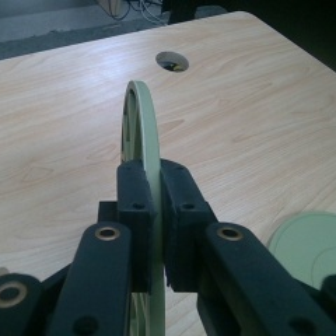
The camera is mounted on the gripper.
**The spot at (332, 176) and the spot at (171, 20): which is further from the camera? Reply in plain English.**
Comparing how far the spot at (332, 176) and the spot at (171, 20) are from the camera, the farther is the spot at (171, 20).

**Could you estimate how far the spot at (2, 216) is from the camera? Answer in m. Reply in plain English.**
The spot at (2, 216) is at a depth of 0.243 meters.

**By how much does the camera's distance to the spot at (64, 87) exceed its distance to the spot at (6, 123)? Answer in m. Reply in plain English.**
The extra depth of the spot at (64, 87) over the spot at (6, 123) is 0.056 meters.

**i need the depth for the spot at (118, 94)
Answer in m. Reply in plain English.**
Relative to the camera, the spot at (118, 94) sits at a depth of 0.374 meters.

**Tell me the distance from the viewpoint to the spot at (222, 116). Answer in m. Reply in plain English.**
Along the camera's viewing axis, the spot at (222, 116) is 0.400 meters out.

